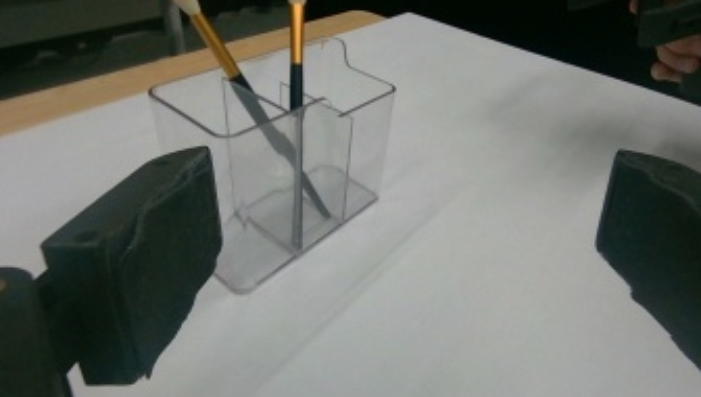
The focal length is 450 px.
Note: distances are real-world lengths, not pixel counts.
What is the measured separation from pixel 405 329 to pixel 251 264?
0.089 metres

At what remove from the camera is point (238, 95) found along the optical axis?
9.63 inches

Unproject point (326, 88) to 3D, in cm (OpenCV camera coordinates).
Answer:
(-1.6, -7.4, 30.7)

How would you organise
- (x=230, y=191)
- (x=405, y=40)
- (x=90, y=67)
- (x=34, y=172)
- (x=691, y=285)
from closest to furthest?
(x=691, y=285)
(x=230, y=191)
(x=34, y=172)
(x=405, y=40)
(x=90, y=67)

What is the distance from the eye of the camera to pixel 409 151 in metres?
0.383

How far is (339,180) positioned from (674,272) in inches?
8.12

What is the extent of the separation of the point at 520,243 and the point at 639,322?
8.2cm

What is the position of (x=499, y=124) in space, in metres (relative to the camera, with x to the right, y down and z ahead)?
(0.146, -0.072, 0.434)

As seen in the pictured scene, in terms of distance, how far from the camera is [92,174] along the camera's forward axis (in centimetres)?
32.8

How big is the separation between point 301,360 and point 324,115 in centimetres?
12.1

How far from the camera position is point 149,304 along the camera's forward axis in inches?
2.89

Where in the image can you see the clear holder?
(274, 164)

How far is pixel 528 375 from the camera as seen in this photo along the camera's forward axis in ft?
0.735

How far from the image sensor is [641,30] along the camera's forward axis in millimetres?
286

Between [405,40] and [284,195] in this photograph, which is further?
[405,40]

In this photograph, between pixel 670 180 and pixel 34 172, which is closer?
pixel 670 180

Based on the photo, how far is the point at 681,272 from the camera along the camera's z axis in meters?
0.075

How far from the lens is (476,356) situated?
23.1cm
